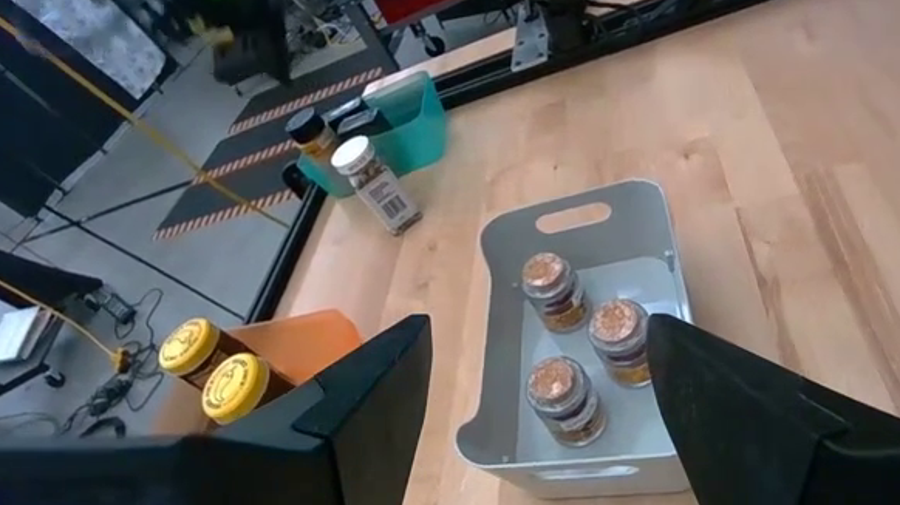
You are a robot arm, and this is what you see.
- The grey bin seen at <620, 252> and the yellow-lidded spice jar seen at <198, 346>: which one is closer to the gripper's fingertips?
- The grey bin.
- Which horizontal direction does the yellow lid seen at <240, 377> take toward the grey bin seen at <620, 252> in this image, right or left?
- Right.
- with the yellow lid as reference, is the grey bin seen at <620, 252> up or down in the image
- Up.
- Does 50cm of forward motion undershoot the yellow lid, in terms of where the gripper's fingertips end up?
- No.
